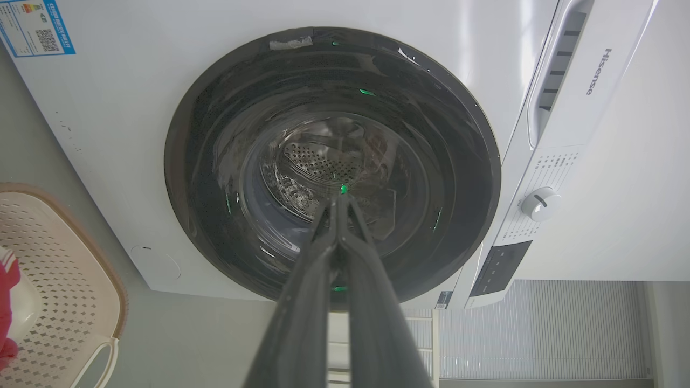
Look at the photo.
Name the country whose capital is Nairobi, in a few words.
Kenya, in East Africa
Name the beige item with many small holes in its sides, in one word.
Basket
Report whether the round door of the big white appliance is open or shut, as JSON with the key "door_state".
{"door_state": "shut"}
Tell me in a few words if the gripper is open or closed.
Closed, tips together
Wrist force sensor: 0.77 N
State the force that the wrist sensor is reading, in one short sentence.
The wrist force sensor reads 0.77 N.
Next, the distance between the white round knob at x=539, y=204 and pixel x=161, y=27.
62.5 cm or so.
